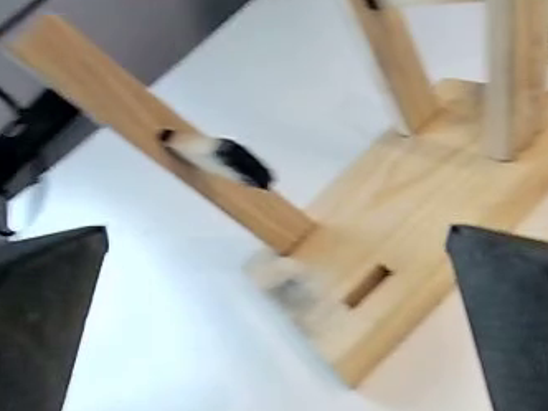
Is the separation between the seat board seen at (405, 243) and the camera under 700 mm? Yes or no?
yes
Along the viewing direction, how far away is pixel (520, 9)?
249 mm
Between pixel (362, 230) and pixel (231, 151), what's closest to the camera?
pixel (231, 151)
What's the range from the camera to pixel (342, 383)?
289 mm
How far does pixel (504, 200) lie from the point of view of this shot?
297 mm
Give the depth of pixel (519, 106) relative to the camera.
290 mm
how far away is the seat board seen at (405, 243) from pixel (312, 309)
71 mm
Next, the distance between pixel (231, 151) and pixel (504, 200).
164 mm
